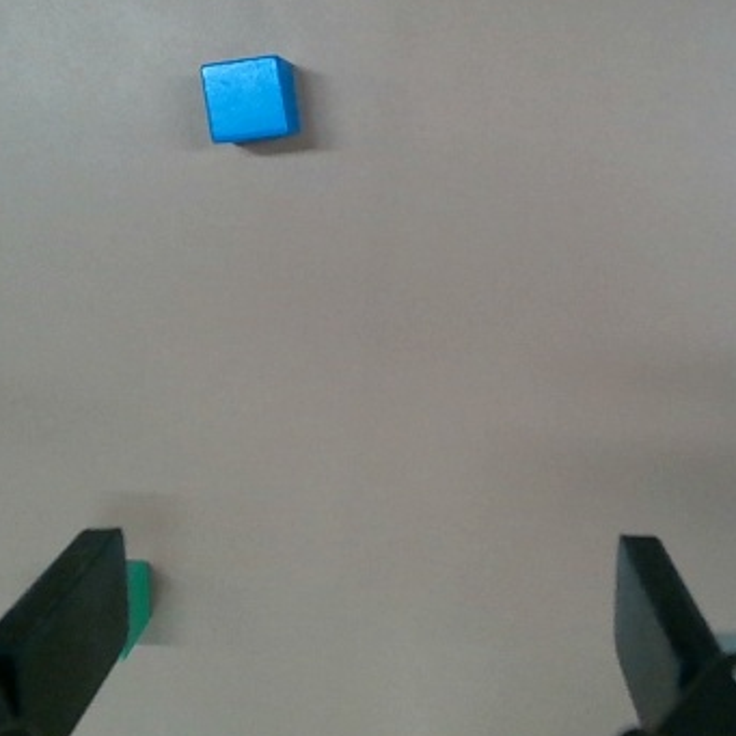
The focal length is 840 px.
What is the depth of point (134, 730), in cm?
62.8
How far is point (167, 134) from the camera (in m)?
0.572
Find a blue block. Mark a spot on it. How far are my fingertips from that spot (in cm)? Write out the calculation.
Where the fingertips would meet: pixel (380, 555), depth ~ 16.4 cm
Blue block: pixel (249, 96), depth ~ 52.3 cm
Forward = object depth - fingertip depth = 52.3 - 16.4 = 35.9 cm
Right of the fingertips ~ -10.5 cm
Down from the fingertips ~ -15.7 cm
Total distance = sqrt(forward**2 + right**2 + down**2) = sqrt(35.9**2 + (-10.5)**2 + (-15.7)**2) = 40.6 cm
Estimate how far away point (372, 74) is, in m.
0.566
